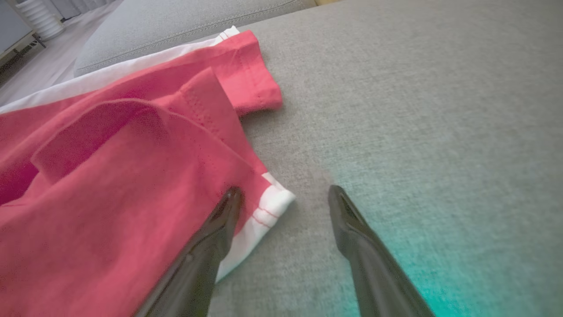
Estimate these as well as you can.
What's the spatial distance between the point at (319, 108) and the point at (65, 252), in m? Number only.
0.135
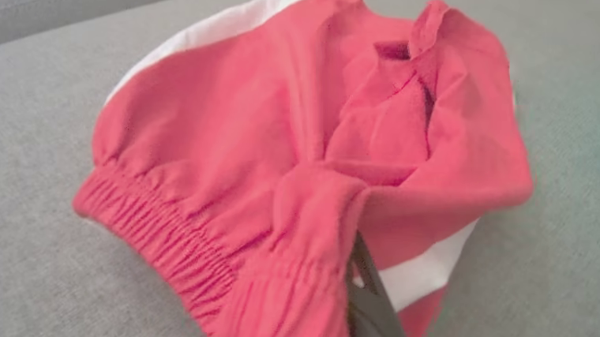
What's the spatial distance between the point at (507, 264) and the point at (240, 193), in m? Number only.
0.137
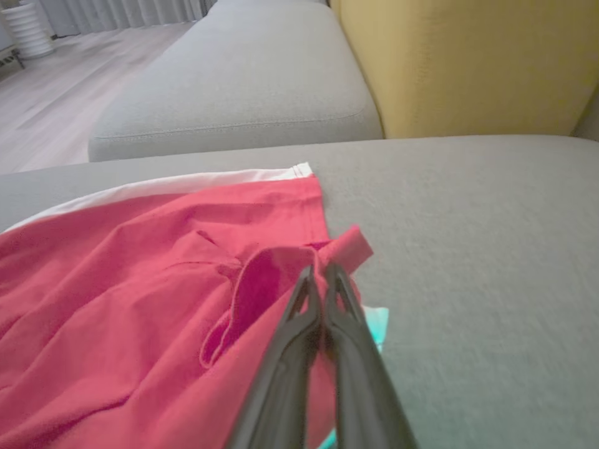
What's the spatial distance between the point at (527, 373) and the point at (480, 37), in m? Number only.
0.424
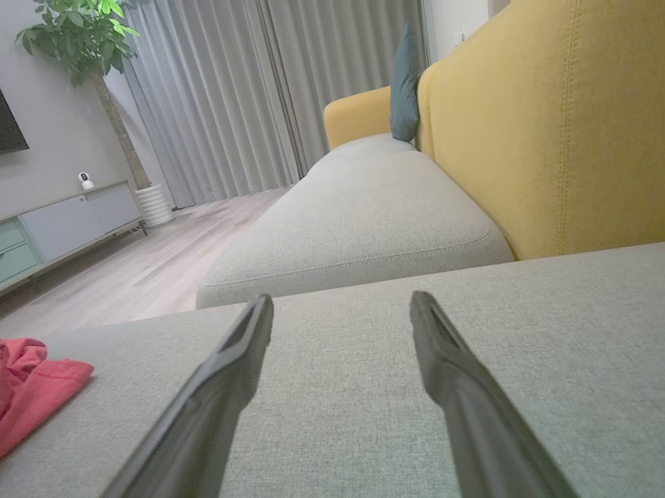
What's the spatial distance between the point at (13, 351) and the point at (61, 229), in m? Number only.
2.398
